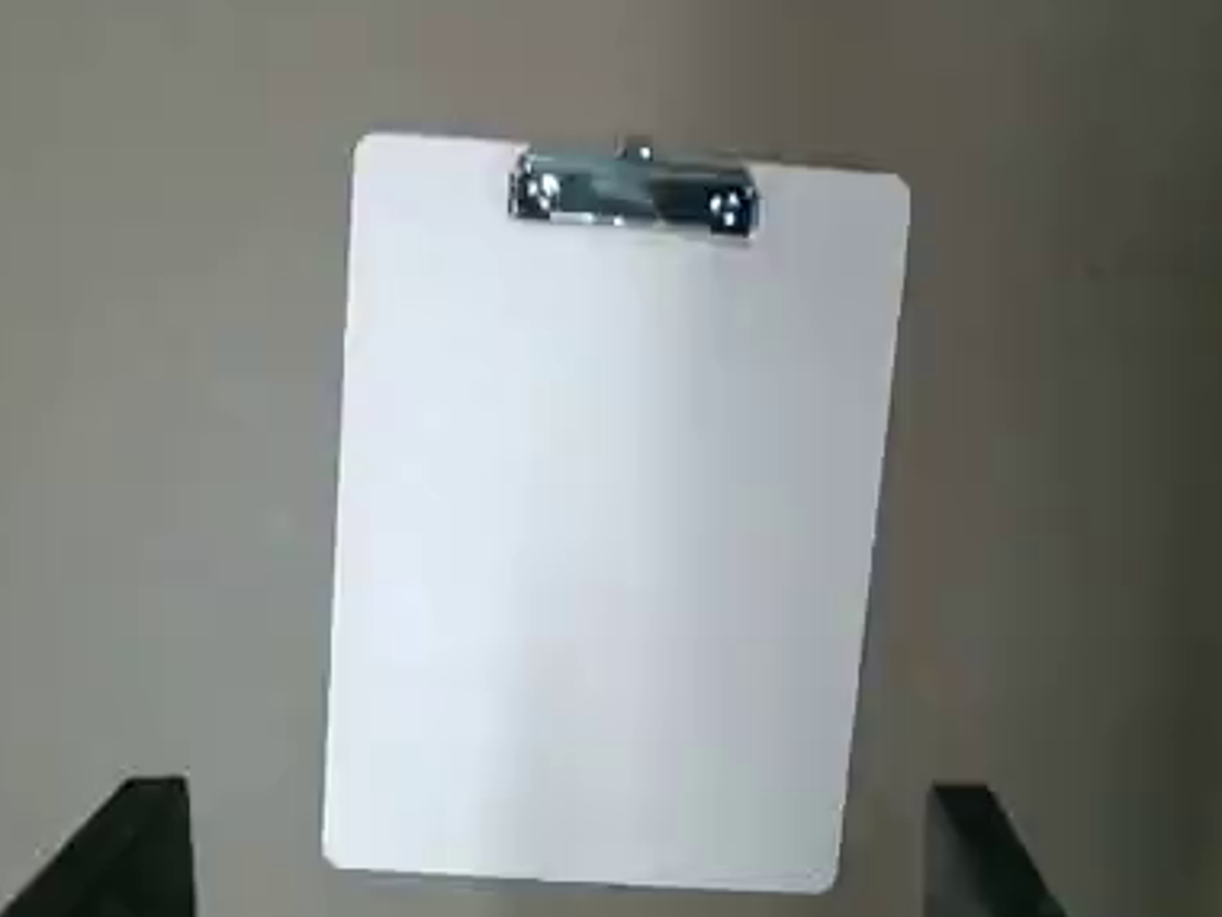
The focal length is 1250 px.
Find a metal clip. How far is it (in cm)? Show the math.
Pixel: (638, 188)
Edge pixels: (513, 173), (757, 196)
Size in the image = sqrt((757 - 513)**2 + (196 - 173)**2) = 245 px
True size ~ 9.6 cm
Distance from the camera = focal length * true size / size in the image = 1250 * 9.6 / 245 = 49.0 cm
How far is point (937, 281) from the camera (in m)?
0.506
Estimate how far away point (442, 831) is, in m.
0.534
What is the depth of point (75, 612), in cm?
51.5
